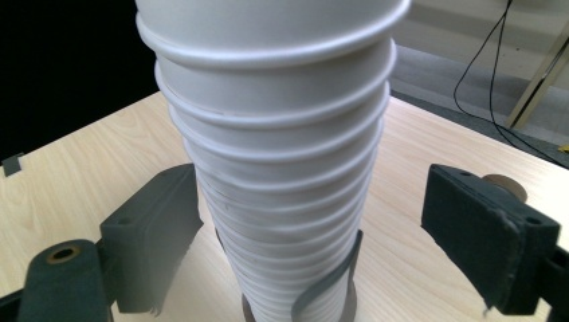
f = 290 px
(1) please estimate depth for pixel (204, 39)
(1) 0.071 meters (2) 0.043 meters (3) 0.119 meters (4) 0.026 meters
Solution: (1) 0.071 meters
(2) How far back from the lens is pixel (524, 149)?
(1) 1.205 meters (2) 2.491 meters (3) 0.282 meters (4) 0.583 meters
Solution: (1) 1.205 meters
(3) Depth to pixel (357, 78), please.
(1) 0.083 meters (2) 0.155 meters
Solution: (1) 0.083 meters
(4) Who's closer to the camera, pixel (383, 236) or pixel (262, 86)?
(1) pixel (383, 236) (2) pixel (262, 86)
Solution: (2) pixel (262, 86)
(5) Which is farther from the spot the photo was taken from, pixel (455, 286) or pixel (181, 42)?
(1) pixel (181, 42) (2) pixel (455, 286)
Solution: (2) pixel (455, 286)
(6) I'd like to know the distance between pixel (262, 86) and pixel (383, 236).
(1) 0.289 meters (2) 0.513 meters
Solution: (1) 0.289 meters
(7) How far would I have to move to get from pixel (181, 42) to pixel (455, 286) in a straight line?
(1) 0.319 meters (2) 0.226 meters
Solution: (1) 0.319 meters
